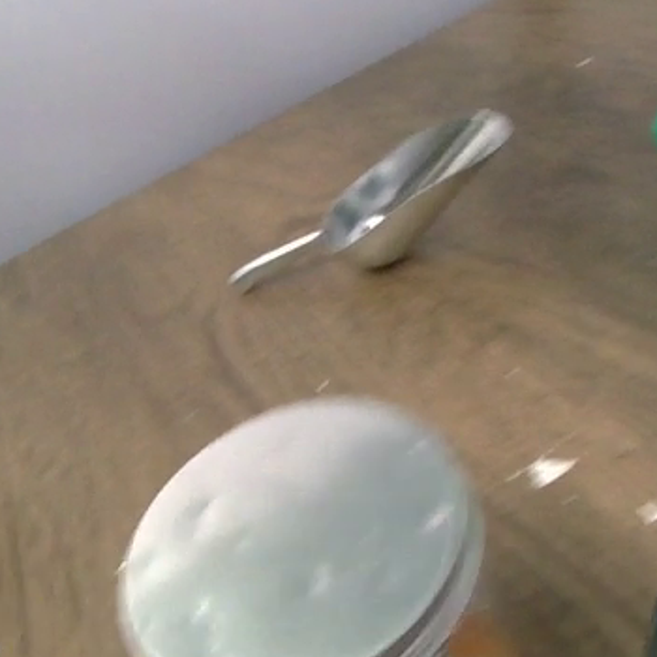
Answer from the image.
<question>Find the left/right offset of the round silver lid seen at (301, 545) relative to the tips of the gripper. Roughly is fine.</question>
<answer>Left by 1 mm.</answer>
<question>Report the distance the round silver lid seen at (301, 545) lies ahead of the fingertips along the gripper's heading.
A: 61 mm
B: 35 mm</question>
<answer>A</answer>
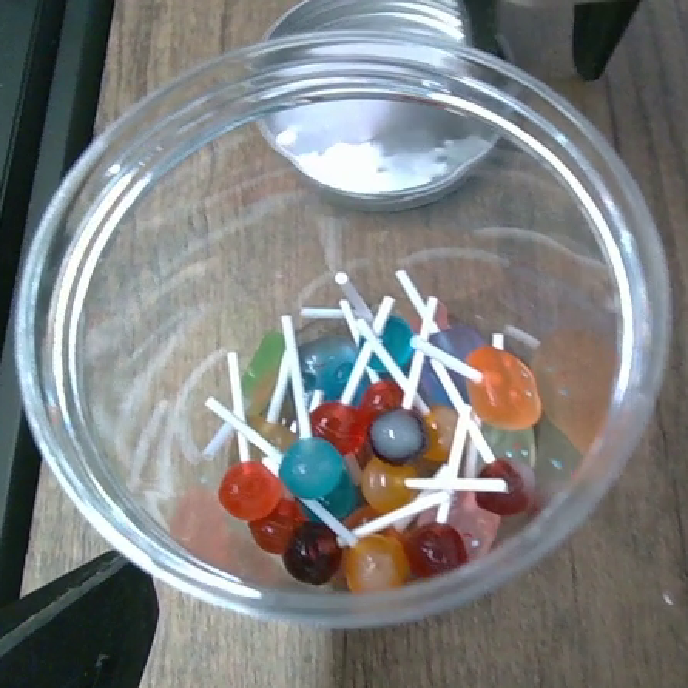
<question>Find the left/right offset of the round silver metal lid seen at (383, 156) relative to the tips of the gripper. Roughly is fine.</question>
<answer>Left by 15 mm.</answer>
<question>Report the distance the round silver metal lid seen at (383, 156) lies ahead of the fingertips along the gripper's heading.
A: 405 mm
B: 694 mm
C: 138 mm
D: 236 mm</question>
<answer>C</answer>
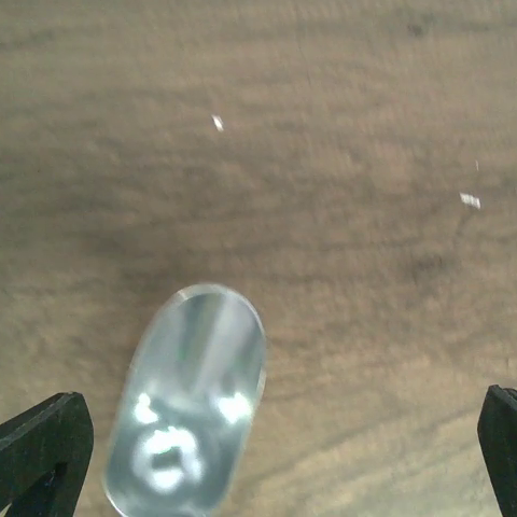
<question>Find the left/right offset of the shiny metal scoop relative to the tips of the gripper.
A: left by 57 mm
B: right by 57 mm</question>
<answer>A</answer>
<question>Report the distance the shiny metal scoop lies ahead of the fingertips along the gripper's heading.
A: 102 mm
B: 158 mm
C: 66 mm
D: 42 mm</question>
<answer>C</answer>
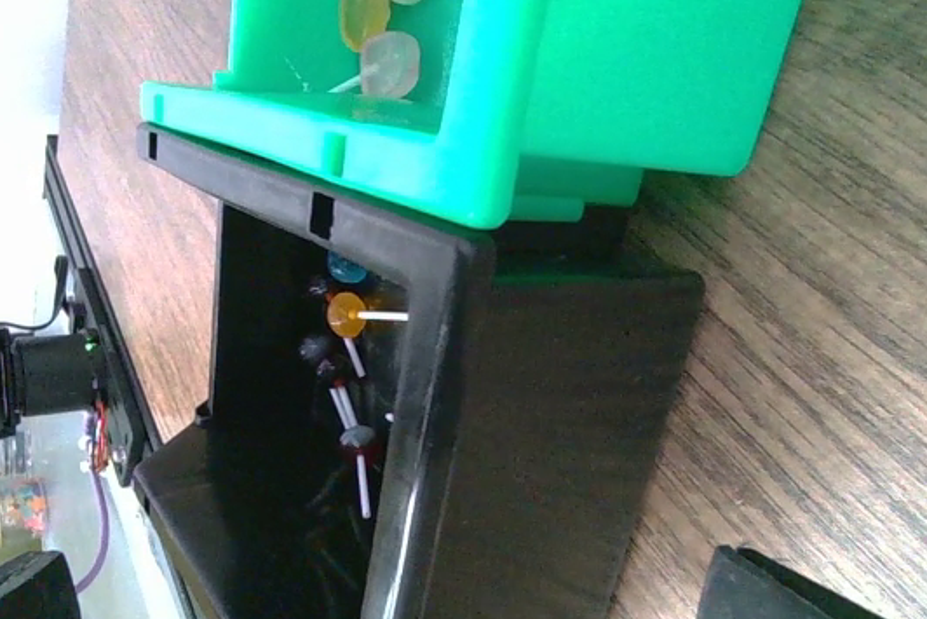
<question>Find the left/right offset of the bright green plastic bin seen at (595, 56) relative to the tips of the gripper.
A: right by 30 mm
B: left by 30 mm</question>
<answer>A</answer>
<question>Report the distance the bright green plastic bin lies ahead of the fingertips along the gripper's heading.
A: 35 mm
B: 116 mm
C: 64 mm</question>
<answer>A</answer>
